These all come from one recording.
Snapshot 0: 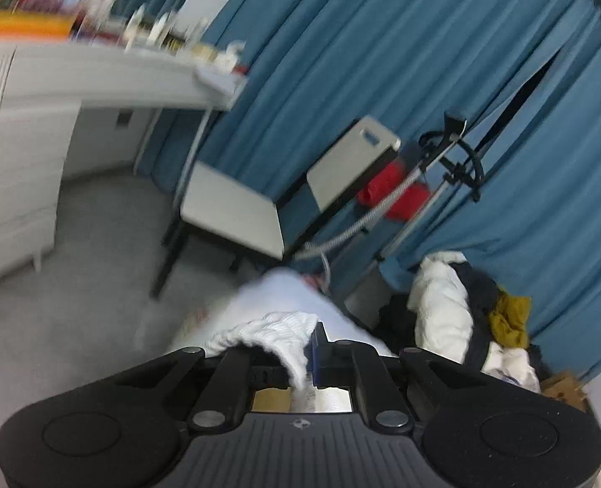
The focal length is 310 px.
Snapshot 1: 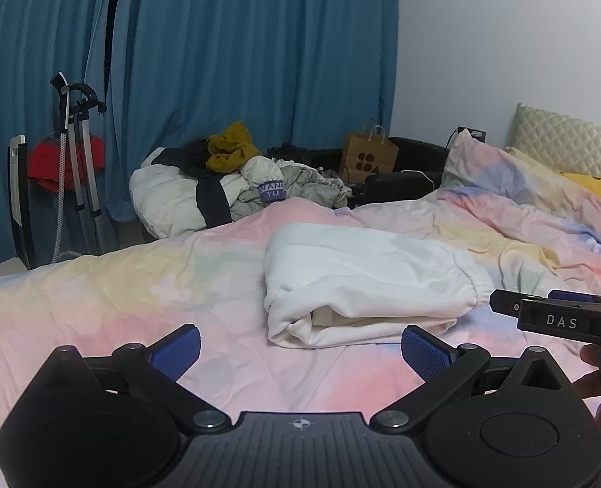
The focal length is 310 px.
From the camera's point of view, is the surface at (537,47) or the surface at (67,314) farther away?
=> the surface at (537,47)
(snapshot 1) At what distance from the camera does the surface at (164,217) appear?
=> 101.8cm
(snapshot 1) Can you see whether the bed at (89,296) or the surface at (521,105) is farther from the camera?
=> the surface at (521,105)
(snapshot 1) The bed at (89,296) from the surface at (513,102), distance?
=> 182.4cm
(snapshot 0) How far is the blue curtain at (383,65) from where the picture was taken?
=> 113.7cm
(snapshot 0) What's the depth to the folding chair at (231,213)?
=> 109.9cm
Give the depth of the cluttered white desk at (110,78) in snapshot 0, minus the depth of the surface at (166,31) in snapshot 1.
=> -48.0cm
